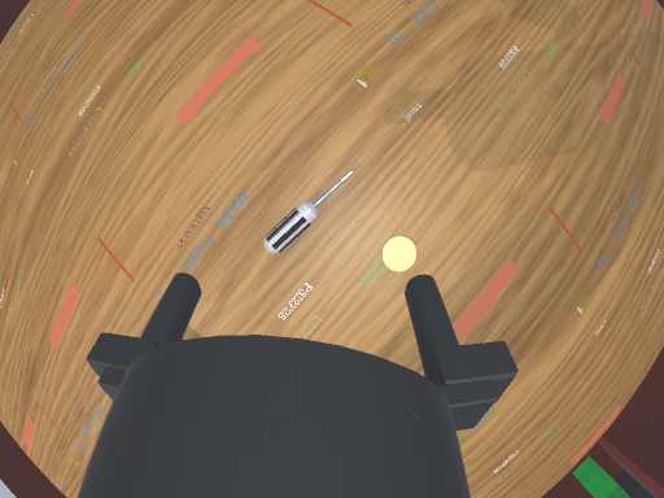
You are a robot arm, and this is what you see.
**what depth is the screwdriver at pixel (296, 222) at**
20.9cm

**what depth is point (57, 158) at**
22.2cm

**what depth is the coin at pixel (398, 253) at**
22.3cm

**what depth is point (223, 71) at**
21.5cm

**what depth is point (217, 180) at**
22.2cm

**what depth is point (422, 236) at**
22.3cm

